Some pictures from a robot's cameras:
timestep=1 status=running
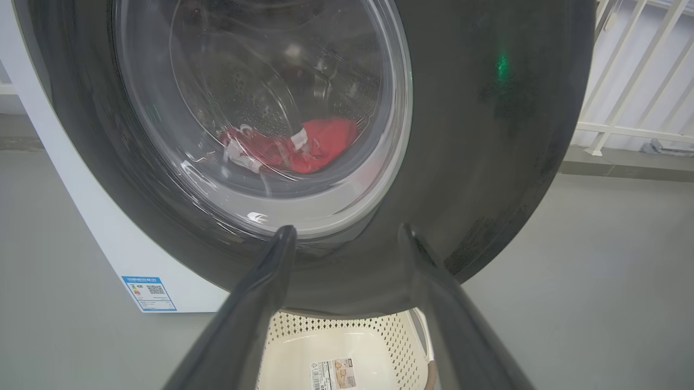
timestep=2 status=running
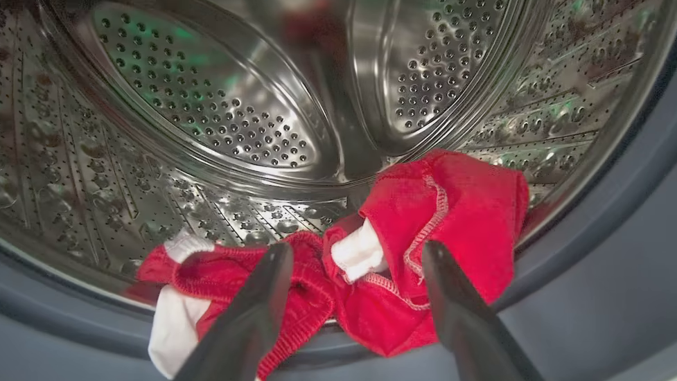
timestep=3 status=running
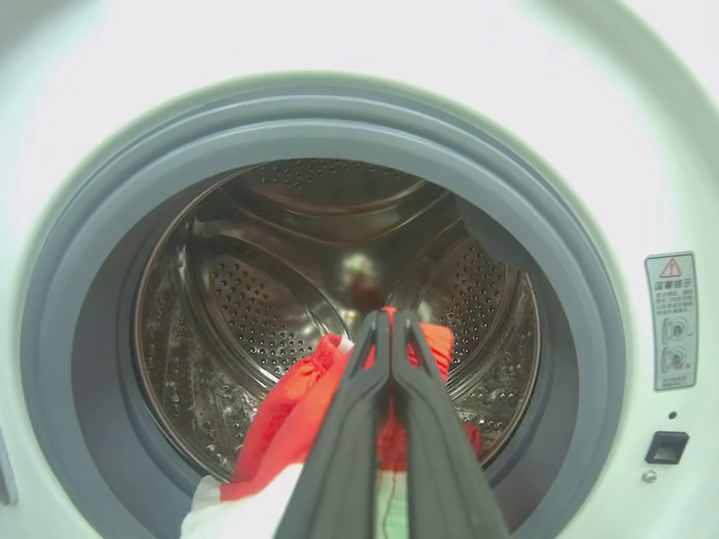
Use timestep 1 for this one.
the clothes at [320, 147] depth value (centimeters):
42.4
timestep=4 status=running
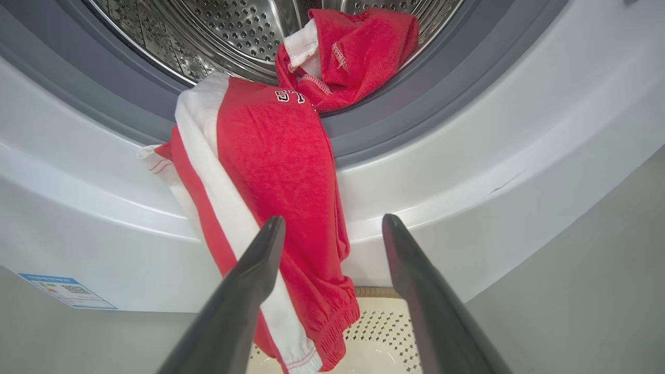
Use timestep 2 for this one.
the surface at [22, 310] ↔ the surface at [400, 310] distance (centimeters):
18.8
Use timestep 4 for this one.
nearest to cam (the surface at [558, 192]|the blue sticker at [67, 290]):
surface at [558, 192]
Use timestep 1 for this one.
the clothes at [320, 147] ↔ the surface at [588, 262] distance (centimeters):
87.0
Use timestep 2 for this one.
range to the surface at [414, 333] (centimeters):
16.8
